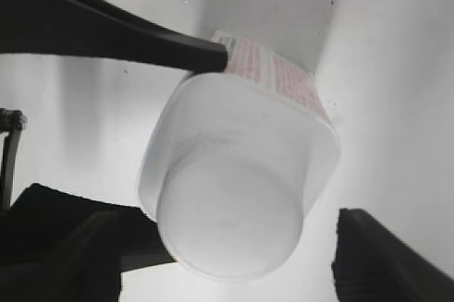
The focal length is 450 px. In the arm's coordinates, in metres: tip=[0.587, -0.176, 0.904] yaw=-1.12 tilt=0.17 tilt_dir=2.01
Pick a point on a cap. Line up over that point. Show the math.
Cap: at (231, 209)
Spot straight below the gripper: (228, 245)
Offset right in the image ≈ 0.001 m
Offset up in the image ≈ 0.011 m
Image right, in the arm's axes = (cos(yaw), sin(yaw)) = (cos(-1.12), sin(-1.12)) = (0.436, -0.900)
Image up, in the arm's axes = (-sin(yaw), cos(yaw)) = (0.900, 0.436)
Move = offset right · image right + offset up · image up = 0.001 · (0.436, -0.900) + 0.011 · (0.900, 0.436) = (0.010, 0.004) m
Goal = tip + move = (0.587, -0.176) + (0.010, 0.004) = (0.597, -0.172) m
Distance to move = √(0.010² + 0.004²) = 0.011 m
Lined up before the move (within 0.02 m)? 0.011 < 0.02, so yes
